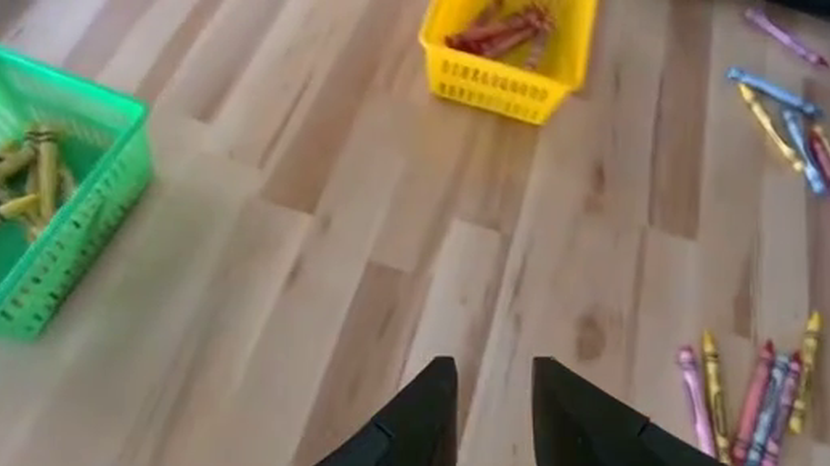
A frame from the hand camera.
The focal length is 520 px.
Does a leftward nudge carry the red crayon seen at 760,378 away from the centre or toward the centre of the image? toward the centre
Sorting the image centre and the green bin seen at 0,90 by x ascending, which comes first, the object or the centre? the object
